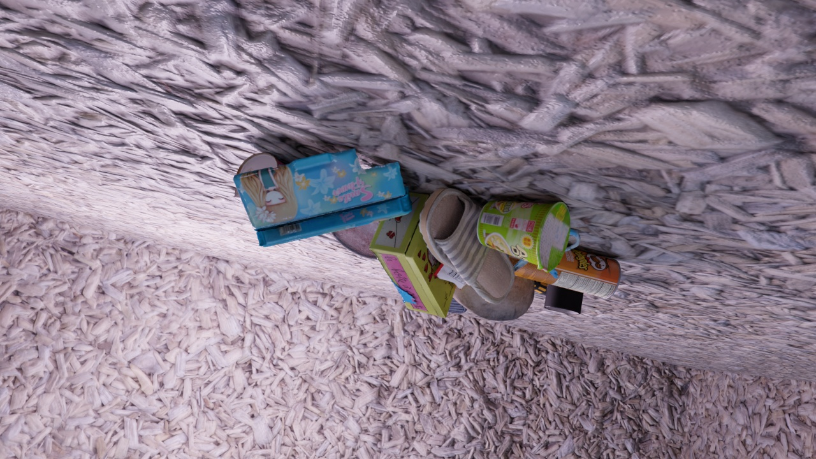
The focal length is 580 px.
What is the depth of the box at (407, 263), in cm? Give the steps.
Edge pixels: (410, 194), (447, 315)
Physical size across the view: about 21.3 cm
Size in the image = sqrt((447 - 410)^2 + (315 - 194)^2) = 127 px
Distance from the camera = focal length * physical size / size in the image = 580 * 21.3 / 127 = 97.3 cm
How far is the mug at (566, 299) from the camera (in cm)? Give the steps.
Edge pixels: (545, 295), (582, 304)
Physical size across the view: about 8.4 cm
Size in the image = sqrt((582 - 545)^2 + (304 - 295)^2) = 38 px
Distance from the camera = focal length * physical size / size in the image = 580 * 8.4 / 38 = 128.2 cm
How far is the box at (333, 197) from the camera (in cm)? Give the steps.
Edge pixels: (242, 203), (400, 169)
Physical size across the view: about 23.0 cm
Size in the image = sqrt((400 - 242)^2 + (203 - 169)^2) = 162 px
Distance from the camera = focal length * physical size / size in the image = 580 * 23.0 / 162 = 82.3 cm
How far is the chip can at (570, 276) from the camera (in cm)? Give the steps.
Edge pixels: (522, 266), (617, 288)
Physical size across the view: about 17.5 cm
Size in the image = sqrt((617 - 522)^2 + (288 - 266)^2) = 98 px
Distance from the camera = focal length * physical size / size in the image = 580 * 17.5 / 98 = 103.6 cm
